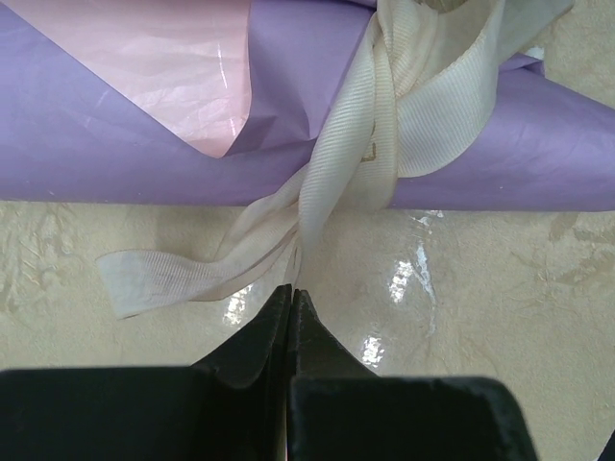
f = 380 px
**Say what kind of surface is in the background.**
A glossy, mottled beige surface

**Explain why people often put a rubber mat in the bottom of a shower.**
It gives wet feet more grip, which helps prevent slipping.

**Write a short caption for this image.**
Gripper near a tied cream band

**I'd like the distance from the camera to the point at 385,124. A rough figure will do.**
10 centimetres

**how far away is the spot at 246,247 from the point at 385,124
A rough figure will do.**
7 centimetres

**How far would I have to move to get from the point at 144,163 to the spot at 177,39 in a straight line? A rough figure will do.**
4 centimetres

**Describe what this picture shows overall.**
A smooth purple item with a pale pink patch lies across the top of the view, with a cream ribbed band tied around it. The ends of the band hang loose over a shiny beige surface. The black tips of a gripper reach in from the bottom edge.

